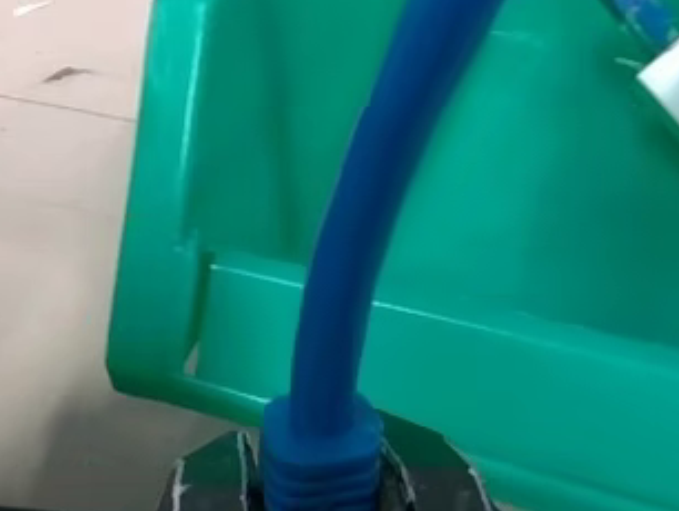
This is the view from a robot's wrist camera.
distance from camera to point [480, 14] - 6.5cm.
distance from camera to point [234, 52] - 14.3cm.
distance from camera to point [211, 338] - 13.2cm.
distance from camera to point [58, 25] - 33.0cm.
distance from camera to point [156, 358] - 13.3cm.
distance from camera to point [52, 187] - 25.7cm.
